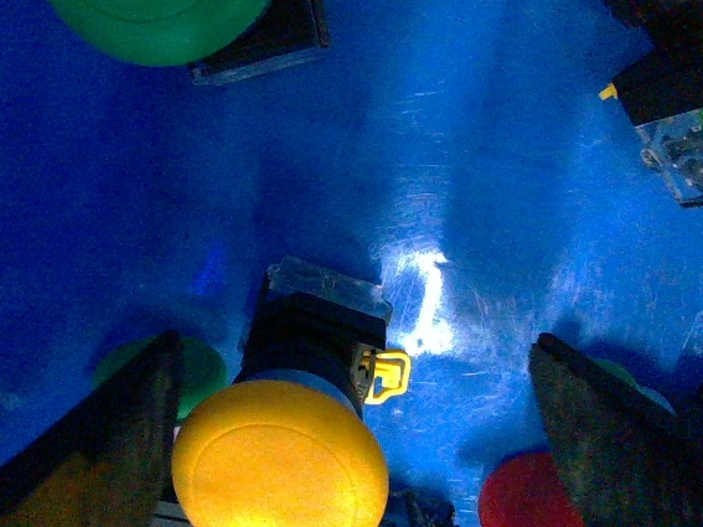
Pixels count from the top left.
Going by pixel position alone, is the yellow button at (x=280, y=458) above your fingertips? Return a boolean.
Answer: False.
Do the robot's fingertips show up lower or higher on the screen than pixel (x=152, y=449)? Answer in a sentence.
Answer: In the photo, the robot's fingertips appear higher than pixel (x=152, y=449).
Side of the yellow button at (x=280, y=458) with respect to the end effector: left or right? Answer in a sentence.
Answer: Aligning the TCP with the yellow button at (x=280, y=458) requires a shift to the left.
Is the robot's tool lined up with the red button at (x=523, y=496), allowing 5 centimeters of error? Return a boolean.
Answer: false
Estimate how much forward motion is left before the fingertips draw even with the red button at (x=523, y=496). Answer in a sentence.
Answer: The red button at (x=523, y=496) lies ahead of the gripper tips, along the gripper axis, by 8 millimeters.
